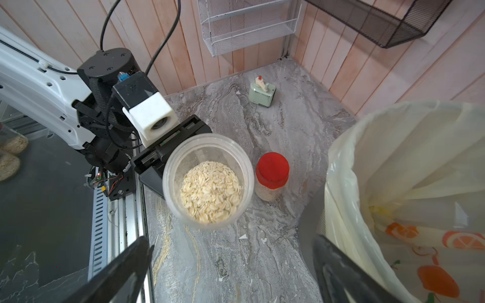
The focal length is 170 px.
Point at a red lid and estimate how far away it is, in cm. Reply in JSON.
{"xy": [273, 166], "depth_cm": 35.5}
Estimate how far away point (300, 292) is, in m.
0.351
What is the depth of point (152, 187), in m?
0.185
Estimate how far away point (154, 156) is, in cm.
20.5
